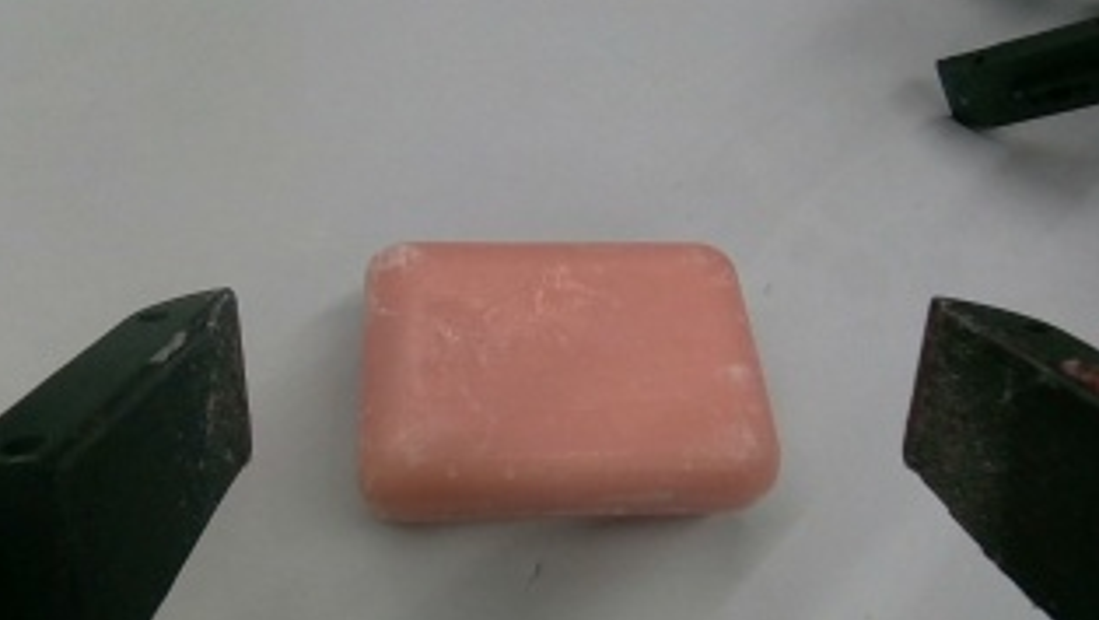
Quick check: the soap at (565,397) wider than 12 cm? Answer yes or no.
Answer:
no
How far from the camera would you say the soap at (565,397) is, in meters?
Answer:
around 0.136 m
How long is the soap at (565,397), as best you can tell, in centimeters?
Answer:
around 7.3 cm
